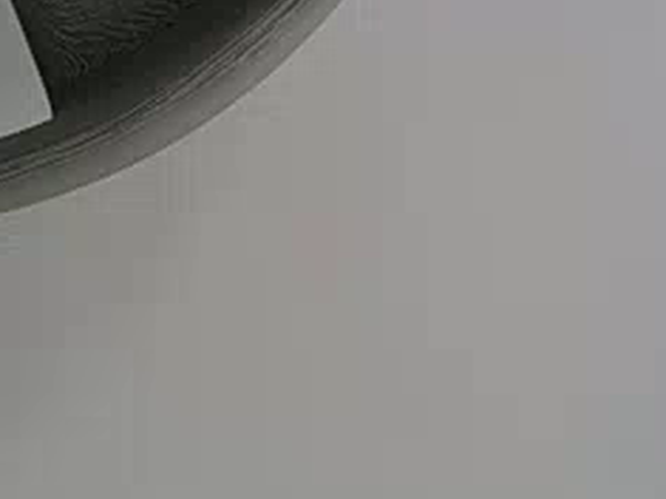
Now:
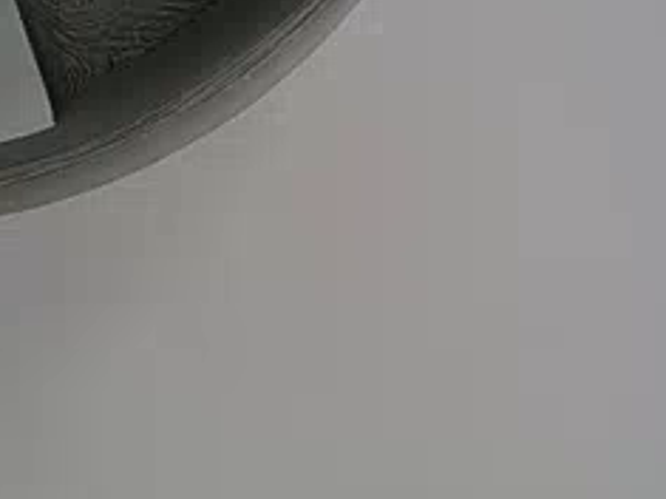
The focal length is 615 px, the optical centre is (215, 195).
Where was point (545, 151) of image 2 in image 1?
[458, 218]
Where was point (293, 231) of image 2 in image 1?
[229, 287]
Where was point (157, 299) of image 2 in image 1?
[99, 350]
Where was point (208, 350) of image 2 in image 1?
[147, 401]
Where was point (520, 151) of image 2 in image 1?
[435, 218]
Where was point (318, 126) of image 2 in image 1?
[253, 191]
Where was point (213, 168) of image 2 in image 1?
[156, 228]
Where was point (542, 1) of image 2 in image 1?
[451, 87]
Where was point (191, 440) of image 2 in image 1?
[127, 493]
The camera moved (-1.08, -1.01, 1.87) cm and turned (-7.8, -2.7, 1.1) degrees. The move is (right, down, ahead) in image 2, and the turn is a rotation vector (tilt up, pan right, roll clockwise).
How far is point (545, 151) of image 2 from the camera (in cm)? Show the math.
In image 1: (458, 218)
Lens distortion: small
With the camera's turn undone = (458, 218) rotated by (7.8, 2.7, -1.1) degrees = (493, 129)
Parallax in x = 493 - 545 = -52 px
Pixels from centre = 493 - 215 = 278 px
Depth = (focal length * move right - pixels from centre * move ahead) / parallax = (615 * (-1.08) - 278 * 1.87) / (-52) = (-664.2 - 519.86) / (-52) = -1184.06 / (-52) = 22.8 cm
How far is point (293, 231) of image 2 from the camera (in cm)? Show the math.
In image 1: (229, 287)
Lens distortion: small
With the camera's turn undone = (229, 287) rotated by (7.8, 2.7, -1.1) degrees = (259, 202)
Parallax in x = 259 - 293 = -34 px
Pixels from centre = 259 - 215 = 44 px
Depth = (focal length * move right - pixels from centre * move ahead) / parallax = (615 * (-1.08) - 44 * 1.87) / (-34) = (-664.2 - 82.28) / (-34) = -746.48 / (-34) = 22.0 cm
